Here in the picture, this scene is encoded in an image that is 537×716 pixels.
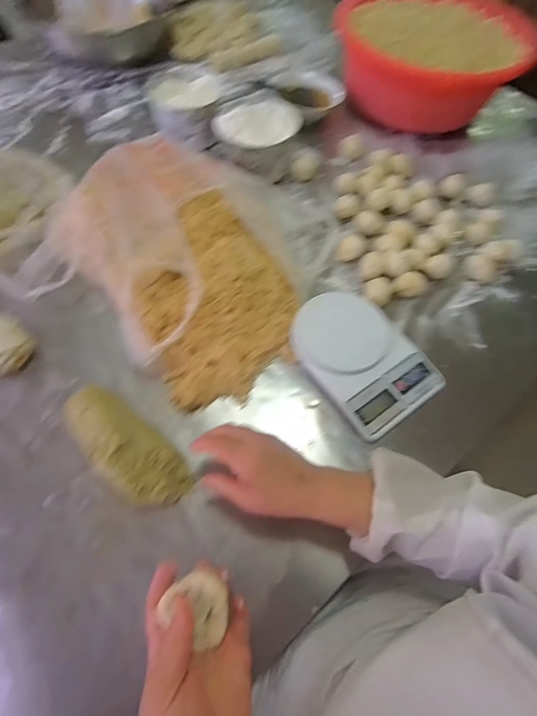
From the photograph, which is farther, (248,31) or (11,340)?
(248,31)

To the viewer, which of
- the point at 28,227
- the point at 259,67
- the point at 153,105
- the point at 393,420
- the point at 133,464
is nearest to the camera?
the point at 133,464

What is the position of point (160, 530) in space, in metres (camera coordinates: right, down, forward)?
(-0.128, 0.206, 0.403)

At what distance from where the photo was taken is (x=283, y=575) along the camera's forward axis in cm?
39.1

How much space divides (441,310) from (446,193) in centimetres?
30.8

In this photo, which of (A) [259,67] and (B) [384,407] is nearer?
(B) [384,407]

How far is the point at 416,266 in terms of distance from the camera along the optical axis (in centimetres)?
57.4

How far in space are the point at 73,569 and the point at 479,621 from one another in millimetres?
396

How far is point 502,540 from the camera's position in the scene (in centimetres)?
28.3

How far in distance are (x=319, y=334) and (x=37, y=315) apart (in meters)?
0.428

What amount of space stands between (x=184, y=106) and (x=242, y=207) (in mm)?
283

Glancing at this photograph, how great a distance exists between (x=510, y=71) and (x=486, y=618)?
3.004 feet

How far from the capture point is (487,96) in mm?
704

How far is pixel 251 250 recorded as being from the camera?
1.701 feet

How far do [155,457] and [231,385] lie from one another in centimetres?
13.4

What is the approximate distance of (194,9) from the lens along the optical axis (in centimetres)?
87.5

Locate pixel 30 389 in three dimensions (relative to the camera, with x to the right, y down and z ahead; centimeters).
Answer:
(-34.0, 4.5, 48.3)

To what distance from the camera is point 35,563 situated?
1.251 feet

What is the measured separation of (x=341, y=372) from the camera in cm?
47.2

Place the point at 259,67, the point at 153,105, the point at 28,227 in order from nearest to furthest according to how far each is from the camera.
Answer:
the point at 28,227
the point at 153,105
the point at 259,67

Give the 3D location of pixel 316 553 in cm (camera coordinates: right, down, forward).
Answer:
(5.6, 23.2, 40.1)

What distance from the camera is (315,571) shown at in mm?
395

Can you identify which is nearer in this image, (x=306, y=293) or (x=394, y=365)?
(x=394, y=365)
